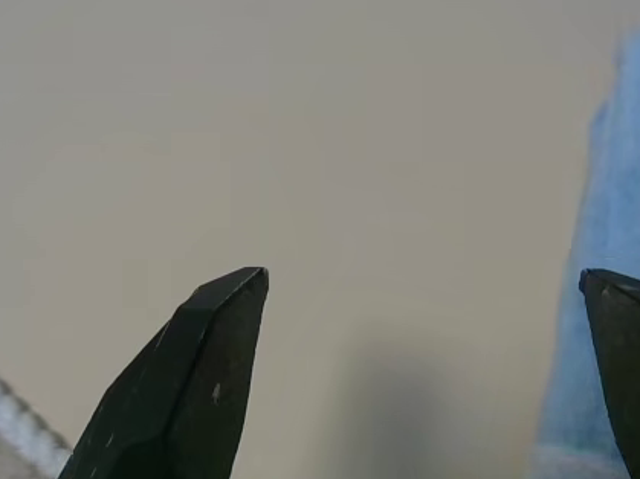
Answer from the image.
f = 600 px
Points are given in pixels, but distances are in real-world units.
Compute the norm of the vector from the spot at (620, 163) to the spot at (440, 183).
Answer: Looks like 6.3 centimetres.
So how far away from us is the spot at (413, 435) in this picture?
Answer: Around 17.4 centimetres.
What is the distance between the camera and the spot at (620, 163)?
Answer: Somewhere near 19.7 centimetres.
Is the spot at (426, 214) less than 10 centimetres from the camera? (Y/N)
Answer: N.
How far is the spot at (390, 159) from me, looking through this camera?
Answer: Estimated at 23.5 centimetres.
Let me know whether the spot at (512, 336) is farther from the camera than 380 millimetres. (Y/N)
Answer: N.
